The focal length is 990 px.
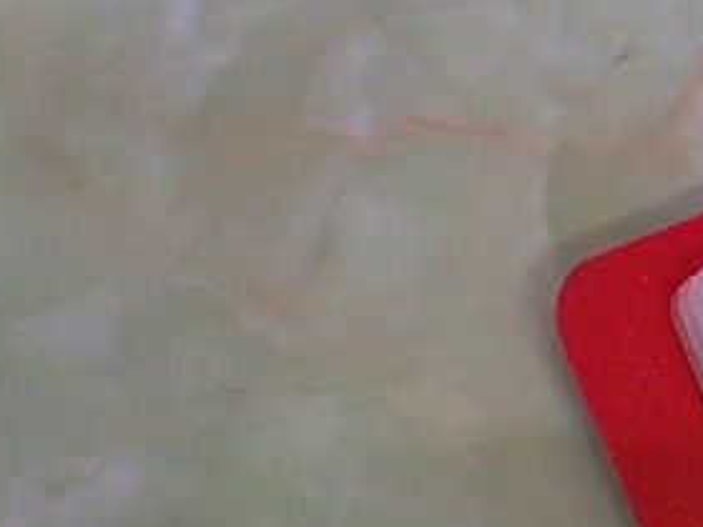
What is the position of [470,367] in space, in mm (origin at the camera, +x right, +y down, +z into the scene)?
(12, 11, 102)

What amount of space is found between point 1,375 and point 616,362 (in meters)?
0.062

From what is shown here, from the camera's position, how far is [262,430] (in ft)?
0.333

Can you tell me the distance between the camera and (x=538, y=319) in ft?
0.335

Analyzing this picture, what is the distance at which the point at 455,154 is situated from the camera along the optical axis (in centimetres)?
10.7

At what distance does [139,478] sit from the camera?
0.101m

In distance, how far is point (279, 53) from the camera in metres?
0.111

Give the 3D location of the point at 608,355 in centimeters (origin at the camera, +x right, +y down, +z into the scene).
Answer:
(2.7, 0.9, 10.0)

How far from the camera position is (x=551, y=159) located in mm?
106

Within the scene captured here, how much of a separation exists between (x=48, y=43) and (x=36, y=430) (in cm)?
4.1

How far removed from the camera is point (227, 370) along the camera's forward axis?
0.103 meters

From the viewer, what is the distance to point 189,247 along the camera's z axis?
106 mm

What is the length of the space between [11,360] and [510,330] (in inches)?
1.99

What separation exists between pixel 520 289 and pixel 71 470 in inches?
1.93

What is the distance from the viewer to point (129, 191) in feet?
0.355

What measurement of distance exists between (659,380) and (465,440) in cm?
2.1

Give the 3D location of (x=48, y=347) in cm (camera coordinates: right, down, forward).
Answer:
(-3.0, 0.9, 10.5)

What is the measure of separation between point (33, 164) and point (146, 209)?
13mm
